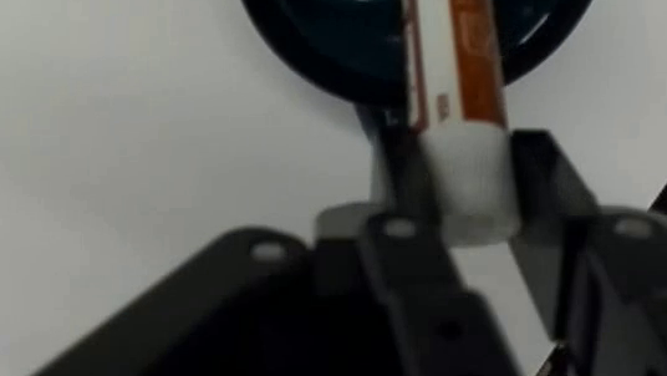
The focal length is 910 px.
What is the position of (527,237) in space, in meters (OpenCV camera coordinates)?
(0.033, 0.008, 0.160)

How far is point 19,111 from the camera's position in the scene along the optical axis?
322 mm

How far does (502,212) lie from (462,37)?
0.122 ft

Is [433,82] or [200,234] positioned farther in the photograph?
[200,234]

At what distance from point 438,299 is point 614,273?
2.8 centimetres

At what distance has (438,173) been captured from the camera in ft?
0.56

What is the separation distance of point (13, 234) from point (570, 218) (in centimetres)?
25.7

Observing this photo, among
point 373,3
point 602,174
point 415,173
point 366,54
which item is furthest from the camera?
point 602,174

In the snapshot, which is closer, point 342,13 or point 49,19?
point 342,13

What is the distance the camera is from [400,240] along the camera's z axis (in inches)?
5.00

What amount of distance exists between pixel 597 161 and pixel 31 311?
23.2 cm

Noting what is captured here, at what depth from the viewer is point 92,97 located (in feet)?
1.06

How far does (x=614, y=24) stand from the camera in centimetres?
34.8

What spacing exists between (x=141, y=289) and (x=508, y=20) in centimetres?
18.4

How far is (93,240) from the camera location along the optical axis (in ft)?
1.14

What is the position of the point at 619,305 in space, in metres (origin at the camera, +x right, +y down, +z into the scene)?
(0.034, 0.014, 0.114)

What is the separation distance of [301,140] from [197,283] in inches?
9.20

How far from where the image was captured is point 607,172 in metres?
0.38

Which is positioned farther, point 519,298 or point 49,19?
point 519,298

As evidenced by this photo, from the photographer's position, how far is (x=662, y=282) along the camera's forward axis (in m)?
0.12

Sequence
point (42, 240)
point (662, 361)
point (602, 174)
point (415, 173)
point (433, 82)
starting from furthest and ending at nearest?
point (602, 174), point (42, 240), point (433, 82), point (415, 173), point (662, 361)

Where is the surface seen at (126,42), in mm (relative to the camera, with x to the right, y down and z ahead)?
(-74, -52, 319)

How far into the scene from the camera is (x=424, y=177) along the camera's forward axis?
0.15 metres
